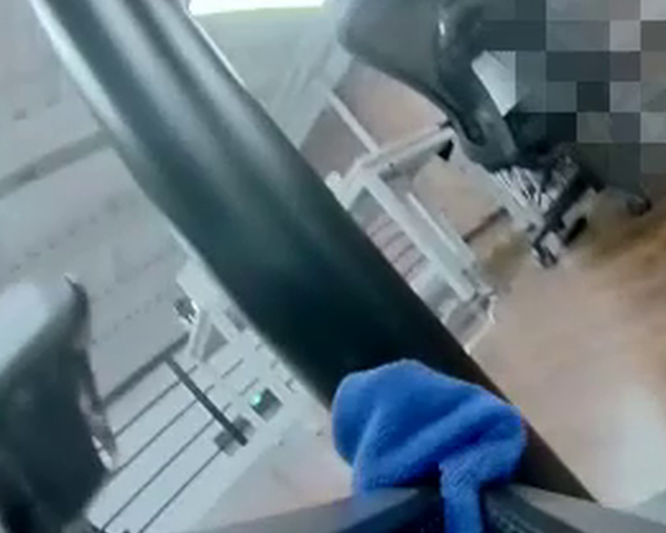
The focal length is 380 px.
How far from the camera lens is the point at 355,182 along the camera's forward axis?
5.484 ft

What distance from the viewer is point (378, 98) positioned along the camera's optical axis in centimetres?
397.7

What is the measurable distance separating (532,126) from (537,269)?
19.80 inches

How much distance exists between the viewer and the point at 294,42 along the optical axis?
3.952m

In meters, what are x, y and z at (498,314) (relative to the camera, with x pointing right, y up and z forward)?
(0.500, -0.147, 1.095)

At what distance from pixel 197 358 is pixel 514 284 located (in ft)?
5.747

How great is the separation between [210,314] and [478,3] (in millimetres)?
1536

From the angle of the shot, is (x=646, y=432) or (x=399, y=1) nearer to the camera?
(x=646, y=432)

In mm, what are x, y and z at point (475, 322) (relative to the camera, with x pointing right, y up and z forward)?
(473, -189, 1223)

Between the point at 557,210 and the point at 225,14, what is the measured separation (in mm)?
3318

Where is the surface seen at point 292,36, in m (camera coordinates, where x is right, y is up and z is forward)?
(-0.534, 2.375, 3.902)

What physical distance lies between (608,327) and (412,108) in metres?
3.668

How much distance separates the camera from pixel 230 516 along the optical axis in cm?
167.3

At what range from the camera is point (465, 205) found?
383.3 centimetres

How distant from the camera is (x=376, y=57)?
1113mm

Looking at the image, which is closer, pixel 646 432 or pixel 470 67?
pixel 646 432

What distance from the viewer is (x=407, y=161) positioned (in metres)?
1.873

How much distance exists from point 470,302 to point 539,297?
0.592m

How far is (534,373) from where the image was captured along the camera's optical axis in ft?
2.081

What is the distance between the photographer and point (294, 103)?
4.568 meters
